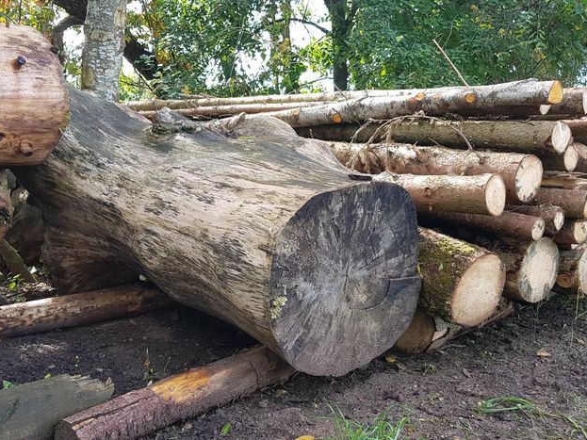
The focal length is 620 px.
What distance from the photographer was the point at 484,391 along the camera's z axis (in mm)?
3046

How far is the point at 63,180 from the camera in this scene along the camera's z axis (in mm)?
3573

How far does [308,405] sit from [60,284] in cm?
198

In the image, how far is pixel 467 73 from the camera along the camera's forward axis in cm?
901

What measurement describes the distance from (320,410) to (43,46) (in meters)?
2.35

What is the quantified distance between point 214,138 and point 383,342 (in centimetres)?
151

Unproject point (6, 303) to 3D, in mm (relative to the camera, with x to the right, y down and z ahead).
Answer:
(-1859, 543, 3942)

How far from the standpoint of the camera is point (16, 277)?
15.9ft

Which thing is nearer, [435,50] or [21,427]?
[21,427]

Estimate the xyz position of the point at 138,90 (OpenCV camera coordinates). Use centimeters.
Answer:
(-310, -257, 1225)

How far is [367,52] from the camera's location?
352 inches

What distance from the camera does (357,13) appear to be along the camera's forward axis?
938cm

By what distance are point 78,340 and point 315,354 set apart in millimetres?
1528

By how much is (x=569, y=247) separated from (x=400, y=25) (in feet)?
19.4

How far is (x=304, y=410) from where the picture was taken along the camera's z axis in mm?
2766

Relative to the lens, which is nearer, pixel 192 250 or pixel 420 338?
pixel 192 250

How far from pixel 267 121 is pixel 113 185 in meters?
1.04

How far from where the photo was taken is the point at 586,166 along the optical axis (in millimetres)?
4013

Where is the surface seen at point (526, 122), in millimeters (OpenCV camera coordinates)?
(1433, -599, 3883)

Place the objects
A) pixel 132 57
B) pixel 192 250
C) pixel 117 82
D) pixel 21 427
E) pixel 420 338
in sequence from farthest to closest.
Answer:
pixel 132 57 > pixel 117 82 > pixel 420 338 > pixel 192 250 > pixel 21 427

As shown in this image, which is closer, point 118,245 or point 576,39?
point 118,245

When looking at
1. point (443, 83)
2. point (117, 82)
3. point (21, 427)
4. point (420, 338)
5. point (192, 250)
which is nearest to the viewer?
point (21, 427)

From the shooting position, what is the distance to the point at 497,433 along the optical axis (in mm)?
2615
